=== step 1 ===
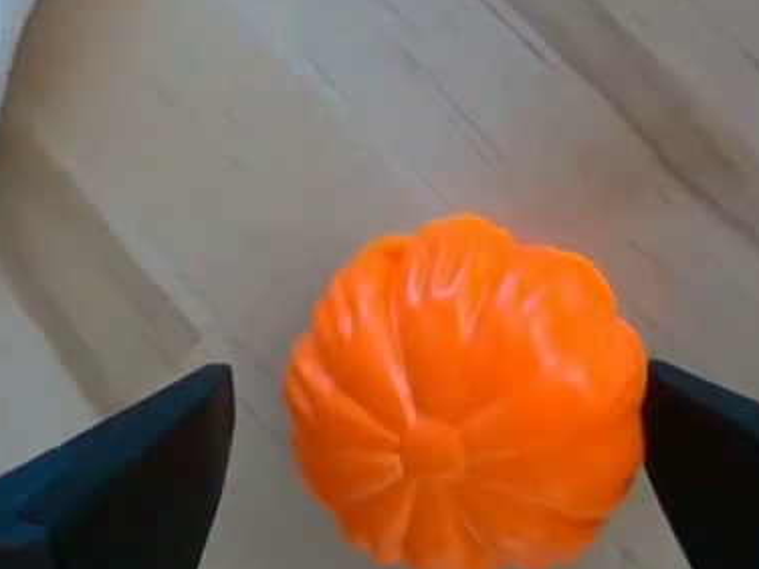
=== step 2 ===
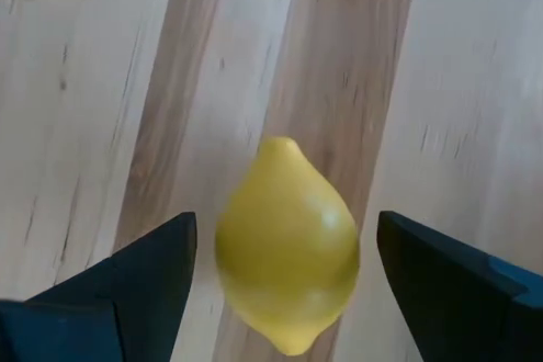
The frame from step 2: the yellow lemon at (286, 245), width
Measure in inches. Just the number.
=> 1.7
